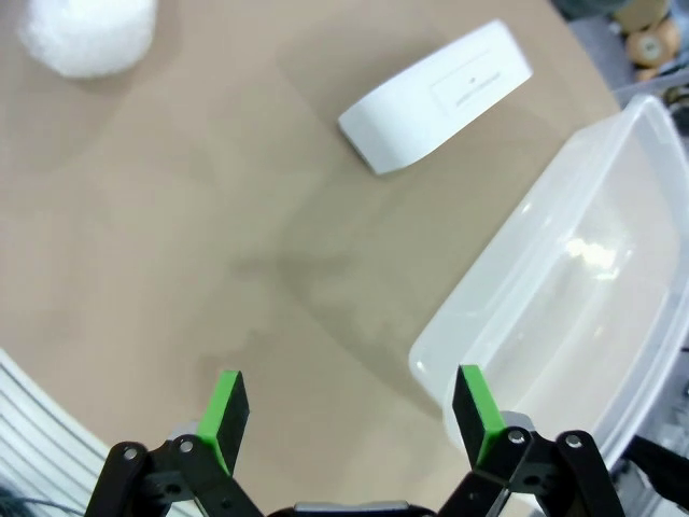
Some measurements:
Say the depth of the spot at pixel [150, 203]. Use cm. Answer in a sentence.
The camera is 23.5 centimetres from the spot at pixel [150, 203].
Which is nearer to us in this shot, the spot at pixel [546, 241] or the spot at pixel [303, 226]? Answer in a sentence.
The spot at pixel [546, 241] is in front.
Taking the spot at pixel [22, 220] as the closer one, how much farther is the spot at pixel [443, 432] in cm? Answer in a sentence.
I'd say 10.5 centimetres.
Kindly provide the distance between the spot at pixel [150, 203] and the spot at pixel [303, 226]. Use cm. Answer in a sentence.
I get 10.5 centimetres.
Camera-to-spot at pixel [585, 387] range in cm? Tell me briefly.
Somewhere near 35.4 centimetres.
